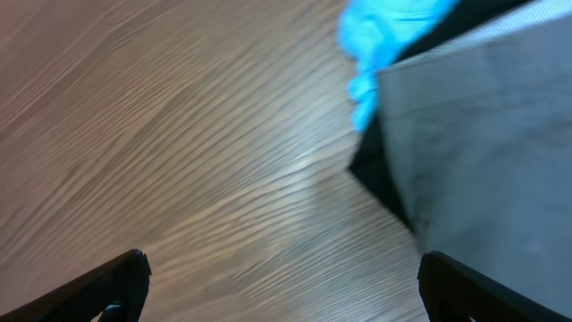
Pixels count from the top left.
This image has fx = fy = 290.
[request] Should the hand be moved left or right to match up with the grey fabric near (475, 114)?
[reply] right
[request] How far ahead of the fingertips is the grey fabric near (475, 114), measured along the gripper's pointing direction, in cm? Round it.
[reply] 13 centimetres
